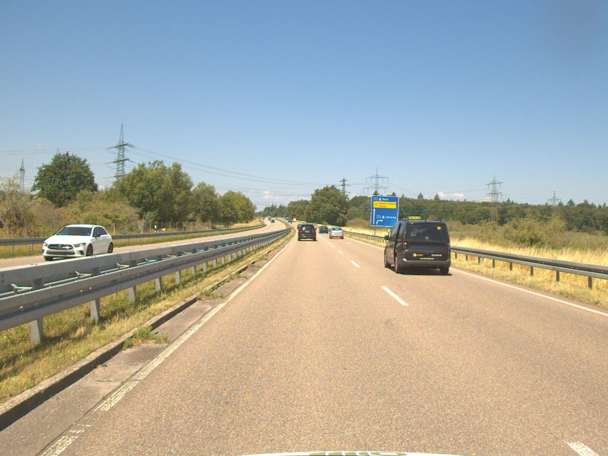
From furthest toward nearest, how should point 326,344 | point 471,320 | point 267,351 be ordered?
1. point 471,320
2. point 326,344
3. point 267,351

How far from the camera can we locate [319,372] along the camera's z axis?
6.44 metres

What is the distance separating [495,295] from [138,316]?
322 inches

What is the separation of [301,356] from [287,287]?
7.70m

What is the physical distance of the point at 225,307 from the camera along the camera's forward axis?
37.1 feet

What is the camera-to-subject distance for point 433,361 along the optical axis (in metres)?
6.96

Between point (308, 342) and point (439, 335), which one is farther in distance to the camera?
point (439, 335)

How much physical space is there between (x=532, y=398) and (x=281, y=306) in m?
6.47

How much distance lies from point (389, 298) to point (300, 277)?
16.8 feet

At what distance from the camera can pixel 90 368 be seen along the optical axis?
644 cm

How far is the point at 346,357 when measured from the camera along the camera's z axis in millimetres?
7173

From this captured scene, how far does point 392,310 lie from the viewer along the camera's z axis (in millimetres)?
11074

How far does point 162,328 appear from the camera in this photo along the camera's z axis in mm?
9077

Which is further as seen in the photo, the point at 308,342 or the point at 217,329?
the point at 217,329

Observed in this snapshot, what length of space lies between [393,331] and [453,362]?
1963 mm

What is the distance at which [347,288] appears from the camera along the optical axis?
14.8 m

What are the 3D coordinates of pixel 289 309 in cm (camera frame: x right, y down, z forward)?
(-27, 142, 1124)

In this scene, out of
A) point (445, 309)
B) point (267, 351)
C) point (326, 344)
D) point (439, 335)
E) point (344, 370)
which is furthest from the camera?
point (445, 309)

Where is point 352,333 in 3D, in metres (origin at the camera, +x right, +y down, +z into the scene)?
(0.69, 1.44, 8.78)

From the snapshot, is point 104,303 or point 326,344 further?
point 104,303

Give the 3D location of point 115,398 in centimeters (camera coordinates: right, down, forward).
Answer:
(-164, 142, 543)

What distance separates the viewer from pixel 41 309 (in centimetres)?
687

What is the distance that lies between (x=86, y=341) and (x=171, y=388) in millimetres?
2079
